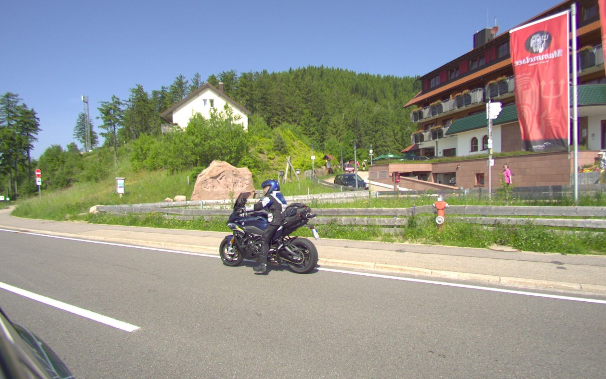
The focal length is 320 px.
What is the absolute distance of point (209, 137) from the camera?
2609cm

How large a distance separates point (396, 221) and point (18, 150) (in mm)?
83195

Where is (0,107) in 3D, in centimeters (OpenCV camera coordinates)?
(-6938, -1827, 7328)

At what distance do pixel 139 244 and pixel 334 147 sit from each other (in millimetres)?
40587

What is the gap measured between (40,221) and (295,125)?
44.0 meters

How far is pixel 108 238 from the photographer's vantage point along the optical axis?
415 inches

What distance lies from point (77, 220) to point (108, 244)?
28.8ft

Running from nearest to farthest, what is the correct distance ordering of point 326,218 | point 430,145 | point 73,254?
point 326,218, point 73,254, point 430,145

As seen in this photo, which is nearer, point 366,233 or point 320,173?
point 366,233

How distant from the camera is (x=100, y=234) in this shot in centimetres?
1137

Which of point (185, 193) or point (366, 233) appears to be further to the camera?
point (185, 193)

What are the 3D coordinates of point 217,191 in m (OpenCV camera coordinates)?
(-4.92, 0.14, 18.61)

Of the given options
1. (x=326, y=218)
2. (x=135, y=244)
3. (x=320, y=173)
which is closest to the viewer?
(x=326, y=218)

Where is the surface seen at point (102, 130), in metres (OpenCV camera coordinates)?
(-47.59, -13.66, 76.38)

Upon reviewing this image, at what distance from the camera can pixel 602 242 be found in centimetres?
636

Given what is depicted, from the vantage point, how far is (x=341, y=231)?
5.40 m

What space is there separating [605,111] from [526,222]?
2147 cm

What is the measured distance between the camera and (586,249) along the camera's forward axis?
6216mm

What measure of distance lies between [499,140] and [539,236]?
22.3 metres

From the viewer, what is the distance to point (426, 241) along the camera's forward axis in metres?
7.76

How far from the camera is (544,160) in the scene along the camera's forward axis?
748 inches

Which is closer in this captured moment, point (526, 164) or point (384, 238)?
point (384, 238)

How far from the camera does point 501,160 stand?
21802 mm
